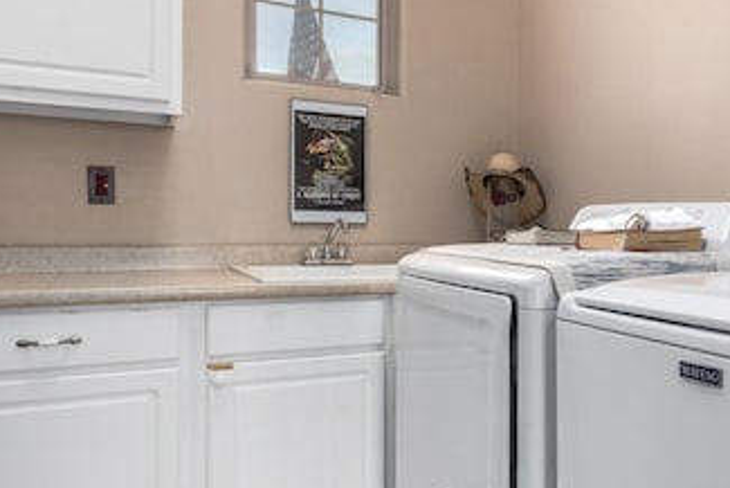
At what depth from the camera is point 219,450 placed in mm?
1853

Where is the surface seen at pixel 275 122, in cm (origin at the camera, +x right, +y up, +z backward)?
(-30, 43, -255)

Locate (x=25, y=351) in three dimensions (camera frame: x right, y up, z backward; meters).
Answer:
(-0.76, -0.25, -1.71)

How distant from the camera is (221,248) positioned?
2470 millimetres

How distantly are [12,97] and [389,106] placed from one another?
1.25 m

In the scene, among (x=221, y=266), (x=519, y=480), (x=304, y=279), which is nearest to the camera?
(x=519, y=480)

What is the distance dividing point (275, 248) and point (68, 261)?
640 millimetres

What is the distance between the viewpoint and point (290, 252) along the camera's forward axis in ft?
8.39

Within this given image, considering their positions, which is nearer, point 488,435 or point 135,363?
point 488,435

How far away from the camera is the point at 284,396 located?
6.27ft

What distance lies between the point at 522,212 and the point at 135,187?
1.40 m

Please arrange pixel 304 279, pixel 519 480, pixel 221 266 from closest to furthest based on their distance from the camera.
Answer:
pixel 519 480 < pixel 304 279 < pixel 221 266

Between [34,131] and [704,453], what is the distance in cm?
211

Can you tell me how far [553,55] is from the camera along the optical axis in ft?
8.73

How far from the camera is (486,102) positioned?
9.40ft

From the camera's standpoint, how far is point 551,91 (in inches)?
105

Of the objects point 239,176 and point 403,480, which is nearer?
point 403,480

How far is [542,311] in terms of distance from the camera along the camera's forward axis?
1.22 m

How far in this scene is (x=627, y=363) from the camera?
1003 mm

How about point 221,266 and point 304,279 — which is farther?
point 221,266

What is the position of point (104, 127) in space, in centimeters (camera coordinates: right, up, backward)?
(-81, 37, -234)

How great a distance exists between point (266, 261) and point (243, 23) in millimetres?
837

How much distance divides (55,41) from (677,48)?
1.77m
